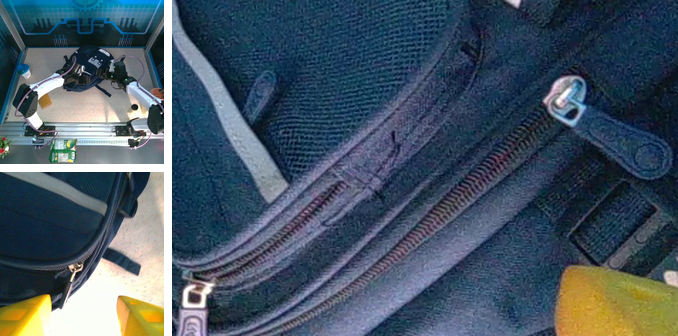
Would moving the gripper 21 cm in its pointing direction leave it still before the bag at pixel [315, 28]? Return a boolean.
False
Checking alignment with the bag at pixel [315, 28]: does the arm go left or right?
left
